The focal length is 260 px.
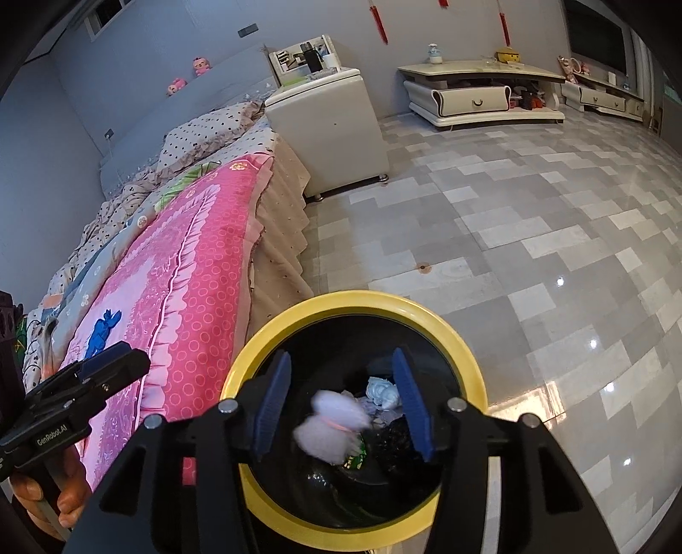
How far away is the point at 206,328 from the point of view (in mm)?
317

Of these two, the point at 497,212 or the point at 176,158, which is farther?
the point at 176,158

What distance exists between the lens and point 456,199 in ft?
3.40

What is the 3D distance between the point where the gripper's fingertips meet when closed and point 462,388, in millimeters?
150

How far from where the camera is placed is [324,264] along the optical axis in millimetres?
1039

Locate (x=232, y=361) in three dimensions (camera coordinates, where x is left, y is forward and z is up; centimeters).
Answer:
(14.9, 33.0, -9.7)

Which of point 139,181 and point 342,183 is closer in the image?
point 342,183

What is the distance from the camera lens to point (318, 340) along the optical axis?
32.7 centimetres

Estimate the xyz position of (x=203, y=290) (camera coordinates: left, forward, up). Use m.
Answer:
(0.204, 0.352, 0.000)

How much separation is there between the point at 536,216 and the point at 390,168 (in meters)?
0.83

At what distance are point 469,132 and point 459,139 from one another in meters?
0.16

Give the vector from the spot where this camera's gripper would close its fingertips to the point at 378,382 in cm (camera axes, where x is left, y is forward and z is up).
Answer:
(-6.2, 29.0, -11.8)

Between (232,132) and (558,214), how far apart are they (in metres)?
1.74

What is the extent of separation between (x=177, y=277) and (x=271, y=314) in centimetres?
20.1

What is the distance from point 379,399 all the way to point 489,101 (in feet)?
6.48

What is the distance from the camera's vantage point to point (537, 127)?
50.13 inches

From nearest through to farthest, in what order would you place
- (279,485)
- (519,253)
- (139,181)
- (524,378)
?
(279,485) < (524,378) < (519,253) < (139,181)

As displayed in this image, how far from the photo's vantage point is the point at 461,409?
70 millimetres

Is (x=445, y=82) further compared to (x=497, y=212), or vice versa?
(x=445, y=82)

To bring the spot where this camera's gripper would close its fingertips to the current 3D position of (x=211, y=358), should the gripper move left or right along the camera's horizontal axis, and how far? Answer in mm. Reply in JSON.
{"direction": "left", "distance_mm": 168}

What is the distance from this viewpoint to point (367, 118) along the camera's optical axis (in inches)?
39.50

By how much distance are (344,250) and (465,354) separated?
34.04 inches

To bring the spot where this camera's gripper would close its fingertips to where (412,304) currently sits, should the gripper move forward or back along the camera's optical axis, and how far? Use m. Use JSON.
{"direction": "forward", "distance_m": 0.140}

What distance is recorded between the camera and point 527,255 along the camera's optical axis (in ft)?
2.47

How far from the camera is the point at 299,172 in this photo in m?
1.12

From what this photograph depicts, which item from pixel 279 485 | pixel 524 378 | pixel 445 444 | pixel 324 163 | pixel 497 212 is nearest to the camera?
pixel 445 444

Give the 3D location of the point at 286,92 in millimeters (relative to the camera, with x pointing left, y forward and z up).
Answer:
(243, 902, 883)
